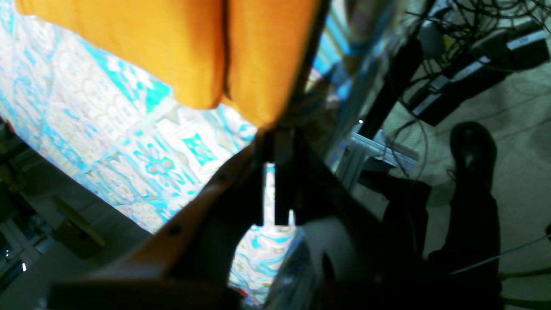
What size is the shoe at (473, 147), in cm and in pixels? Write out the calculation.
Actual span ≈ 21.4 cm
Edge pixels: (468, 190), (476, 122)
Span in pixels = √((476 − 468)² + (190 − 122)²) = 68 px
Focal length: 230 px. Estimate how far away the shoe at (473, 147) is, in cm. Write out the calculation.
Depth = focal length × actual span / span in pixels = 230 × 21.4 / 68 = 72.4 cm
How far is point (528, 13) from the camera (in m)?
0.502
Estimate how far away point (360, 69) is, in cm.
10.8
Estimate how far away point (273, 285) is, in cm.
29.4
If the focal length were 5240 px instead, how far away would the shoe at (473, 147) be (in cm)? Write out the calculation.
Depth = focal length × actual span / span in pixels = 5240 × 21.4 / 68 = 1649.1 cm
